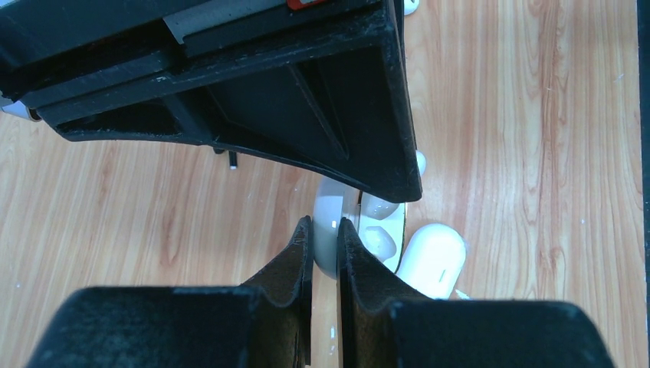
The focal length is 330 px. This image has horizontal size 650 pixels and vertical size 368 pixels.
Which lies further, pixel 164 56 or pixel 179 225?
pixel 179 225

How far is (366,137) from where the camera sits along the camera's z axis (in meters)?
0.10

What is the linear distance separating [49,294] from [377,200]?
317 mm

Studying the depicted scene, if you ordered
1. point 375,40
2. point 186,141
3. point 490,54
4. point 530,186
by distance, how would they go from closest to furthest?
point 375,40 → point 186,141 → point 530,186 → point 490,54

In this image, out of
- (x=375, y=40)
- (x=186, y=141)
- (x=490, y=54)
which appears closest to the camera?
(x=375, y=40)

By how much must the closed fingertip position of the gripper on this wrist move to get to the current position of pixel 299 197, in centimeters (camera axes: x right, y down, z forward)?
(-2.5, -0.9, 12.6)

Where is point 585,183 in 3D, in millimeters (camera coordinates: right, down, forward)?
(190, -3, 245)

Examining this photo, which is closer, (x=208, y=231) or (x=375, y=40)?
(x=375, y=40)

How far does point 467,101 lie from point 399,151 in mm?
195

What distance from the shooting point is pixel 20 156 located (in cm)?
32.6

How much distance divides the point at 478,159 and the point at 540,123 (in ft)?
0.19

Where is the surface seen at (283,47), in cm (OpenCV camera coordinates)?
(-1.0, -2.9, 7.0)

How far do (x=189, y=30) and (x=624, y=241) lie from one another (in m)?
0.30

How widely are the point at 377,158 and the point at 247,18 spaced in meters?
0.06

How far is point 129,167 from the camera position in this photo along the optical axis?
305 mm

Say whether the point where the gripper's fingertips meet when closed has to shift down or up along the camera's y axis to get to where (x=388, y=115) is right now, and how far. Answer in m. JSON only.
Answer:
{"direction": "up", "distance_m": 0.038}

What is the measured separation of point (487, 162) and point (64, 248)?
1.230ft

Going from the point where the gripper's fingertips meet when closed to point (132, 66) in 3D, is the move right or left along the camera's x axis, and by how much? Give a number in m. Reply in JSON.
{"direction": "left", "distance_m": 0.044}

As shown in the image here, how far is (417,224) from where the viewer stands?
257 mm

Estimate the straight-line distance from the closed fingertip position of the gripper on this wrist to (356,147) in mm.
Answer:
51

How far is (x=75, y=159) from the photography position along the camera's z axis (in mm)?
316

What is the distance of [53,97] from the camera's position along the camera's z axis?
0.269ft

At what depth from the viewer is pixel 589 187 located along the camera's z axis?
0.24 m

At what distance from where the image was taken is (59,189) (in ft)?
1.02

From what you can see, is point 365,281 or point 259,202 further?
point 259,202

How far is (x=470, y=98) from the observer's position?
0.890ft

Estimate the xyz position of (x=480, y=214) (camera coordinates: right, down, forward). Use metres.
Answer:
(0.114, 0.021, 0.252)
